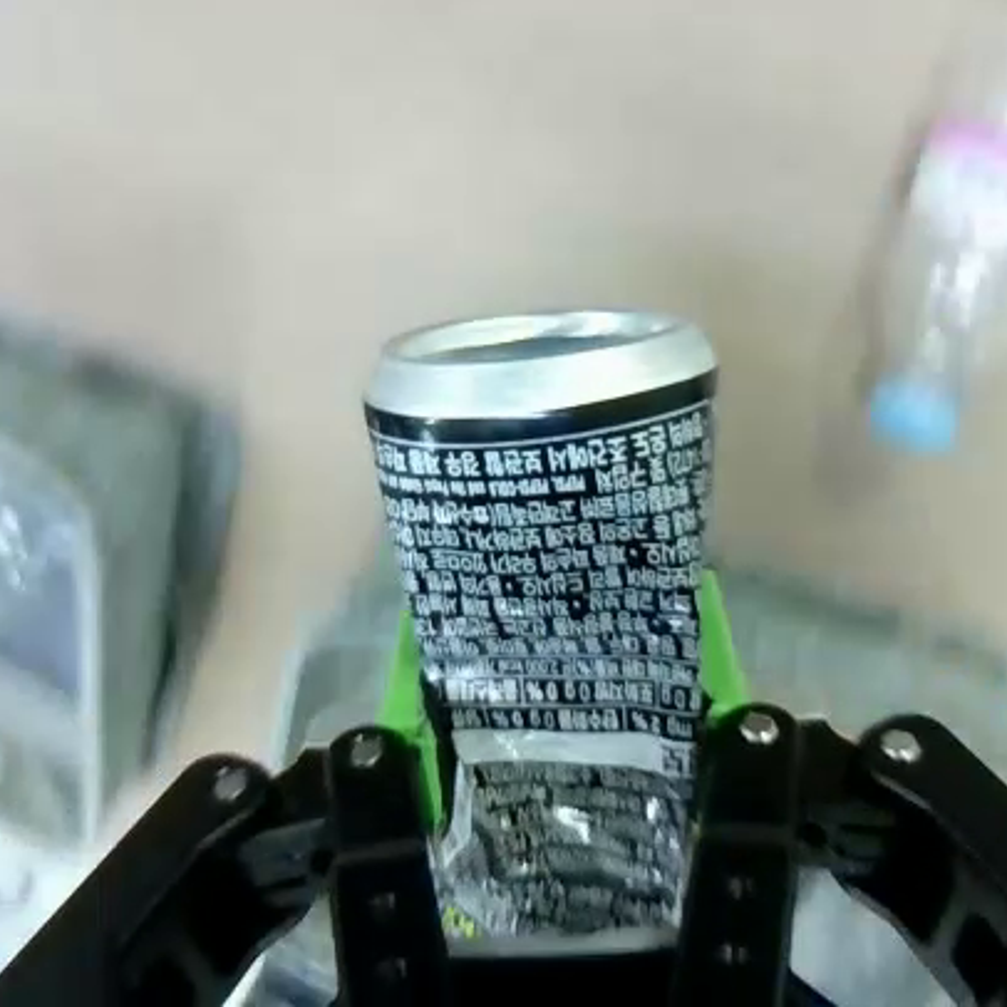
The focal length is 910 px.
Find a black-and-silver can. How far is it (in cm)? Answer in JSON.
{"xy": [541, 442], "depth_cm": 11.4}
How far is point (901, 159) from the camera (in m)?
0.30
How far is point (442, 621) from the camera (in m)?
0.12
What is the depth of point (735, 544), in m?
0.35
